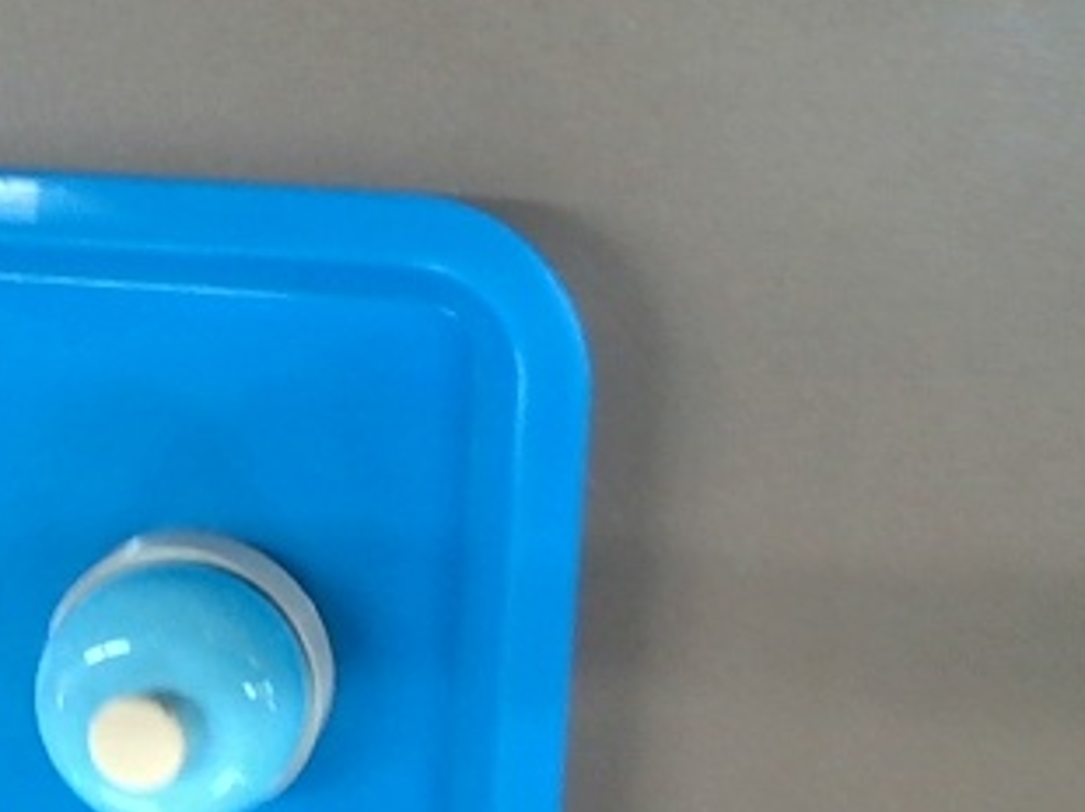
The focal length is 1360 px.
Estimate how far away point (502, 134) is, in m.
0.288
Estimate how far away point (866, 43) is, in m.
0.277
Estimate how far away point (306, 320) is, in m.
0.296
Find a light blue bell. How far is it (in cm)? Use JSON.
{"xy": [176, 684], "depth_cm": 27.5}
